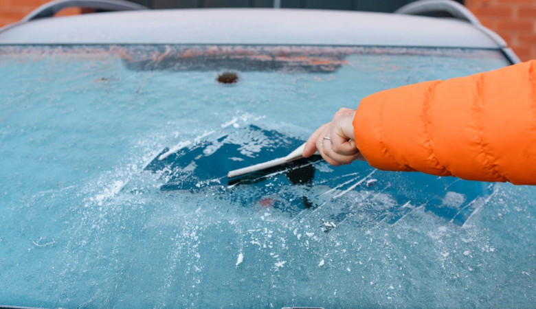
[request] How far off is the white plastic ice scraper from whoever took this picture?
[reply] 99.2 centimetres
